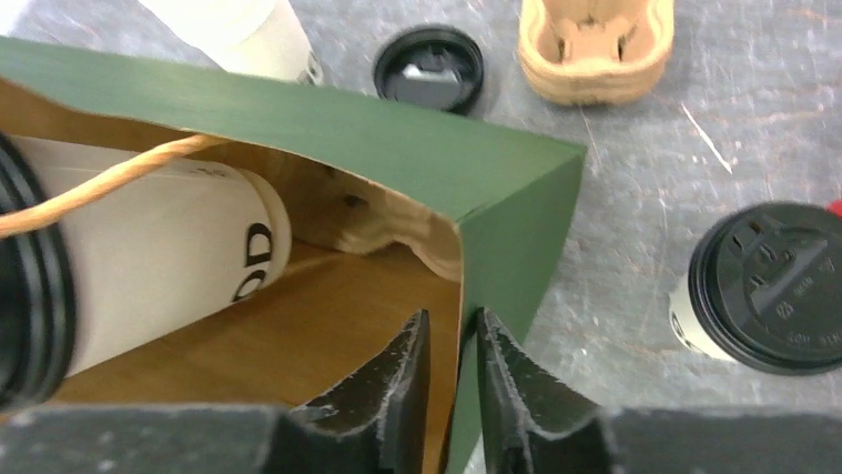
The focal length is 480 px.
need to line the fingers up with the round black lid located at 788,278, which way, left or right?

right

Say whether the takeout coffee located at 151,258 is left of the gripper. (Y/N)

Y

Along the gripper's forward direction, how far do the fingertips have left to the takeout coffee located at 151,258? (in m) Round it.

0.02m

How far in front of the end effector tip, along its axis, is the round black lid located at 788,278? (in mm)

62mm

